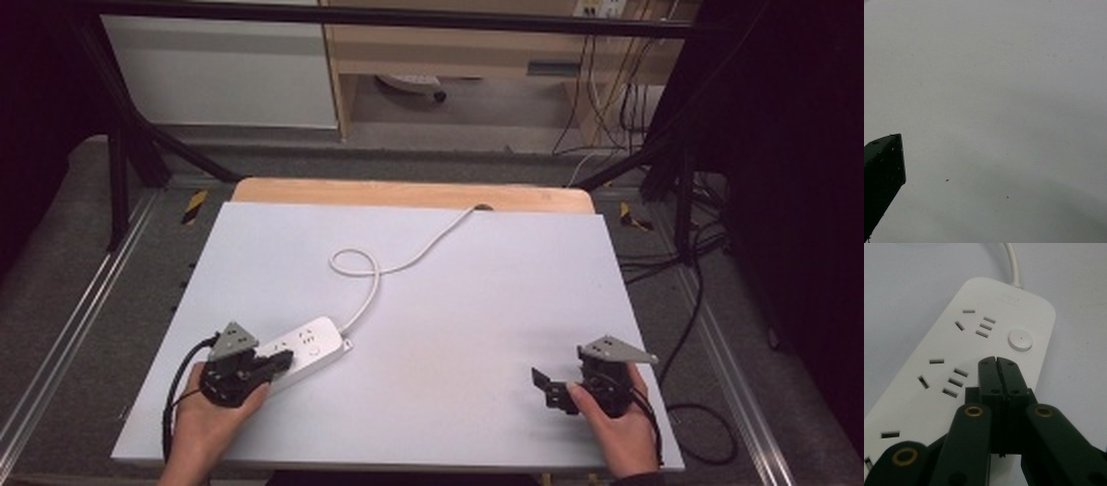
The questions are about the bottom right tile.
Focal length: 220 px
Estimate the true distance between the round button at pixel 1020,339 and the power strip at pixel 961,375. Approx. 41 mm
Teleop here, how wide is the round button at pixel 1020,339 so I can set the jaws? Approx. 14 mm
